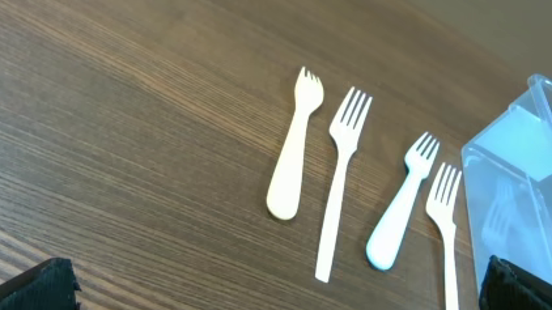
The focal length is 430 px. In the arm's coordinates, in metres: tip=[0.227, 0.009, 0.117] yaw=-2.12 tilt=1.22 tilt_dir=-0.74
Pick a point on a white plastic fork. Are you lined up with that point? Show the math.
White plastic fork: at (389, 233)
Spot straight below the gripper: below the picture
Offset right in the picture ~ 0.153 m
Offset up in the picture ~ 0.108 m
Picture right, in the arm's axes = (cos(yaw), sin(yaw)) = (cos(-2.12), sin(-2.12)) = (-0.522, -0.853)
Picture up, in the arm's axes = (-sin(yaw), cos(yaw)) = (0.853, -0.522)
Move = offset right * picture right + offset up * picture up = 0.153 * (-0.522, -0.853) + 0.108 * (0.853, -0.522) = (0.012, -0.187) m
Goal = tip + move = (0.227, 0.009) + (0.012, -0.187) = (0.239, -0.178) m
Distance to move = sqrt(0.012**2 + (-0.187)**2) = 0.187 m
Lined up (within 0.02 m)? 0.187 >= 0.02, so no
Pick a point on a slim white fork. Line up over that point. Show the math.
Slim white fork: at (348, 122)
Spot straight below the gripper: below the picture
Offset right in the picture ~ 0.131 m
Offset up in the picture ~ 0.207 m
Picture right, in the arm's axes = (cos(yaw), sin(yaw)) = (cos(-2.12), sin(-2.12)) = (-0.522, -0.853)
Picture up, in the arm's axes = (-sin(yaw), cos(yaw)) = (0.853, -0.522)
Move = offset right * picture right + offset up * picture up = 0.131 * (-0.522, -0.853) + 0.207 * (0.853, -0.522) = (0.108, -0.220) m
Goal = tip + move = (0.227, 0.009) + (0.108, -0.220) = (0.335, -0.211) m
Distance to move = sqrt(0.108**2 + (-0.220)**2) = 0.245 m
Lined up already (within 0.02 m)? 0.245 >= 0.02, so no
